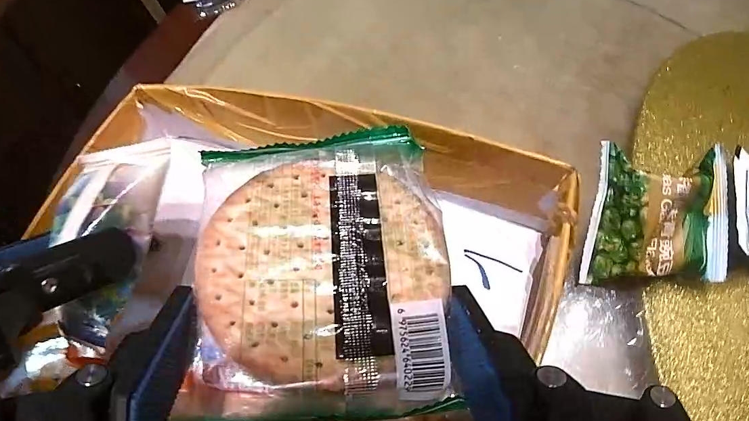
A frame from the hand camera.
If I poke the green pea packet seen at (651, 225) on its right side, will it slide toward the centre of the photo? yes
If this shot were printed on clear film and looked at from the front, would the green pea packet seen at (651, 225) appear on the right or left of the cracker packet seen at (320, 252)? right
